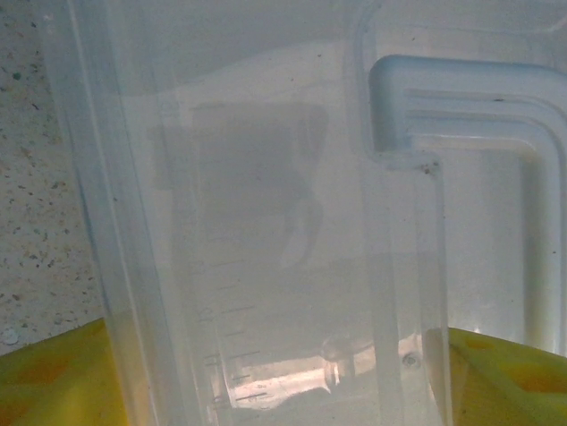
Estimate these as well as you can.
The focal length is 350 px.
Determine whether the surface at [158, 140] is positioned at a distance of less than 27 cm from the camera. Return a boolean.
True

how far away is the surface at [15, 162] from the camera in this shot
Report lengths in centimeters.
Around 16.0 cm.

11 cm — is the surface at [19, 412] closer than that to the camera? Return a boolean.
True

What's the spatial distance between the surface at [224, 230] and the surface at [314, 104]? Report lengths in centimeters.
Around 9.1 cm.

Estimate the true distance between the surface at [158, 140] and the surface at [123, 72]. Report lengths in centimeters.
Around 3.8 cm.

